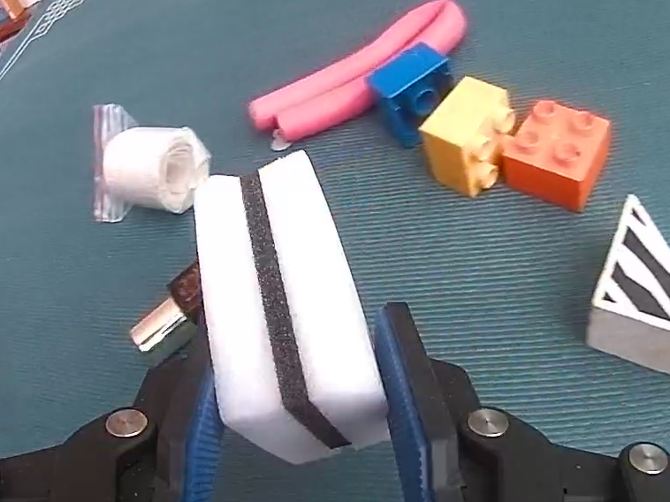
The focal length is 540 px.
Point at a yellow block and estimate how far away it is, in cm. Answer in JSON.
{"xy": [464, 131], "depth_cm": 18.4}
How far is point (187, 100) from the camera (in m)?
0.321
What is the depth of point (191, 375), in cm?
9.3
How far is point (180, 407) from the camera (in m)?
0.083
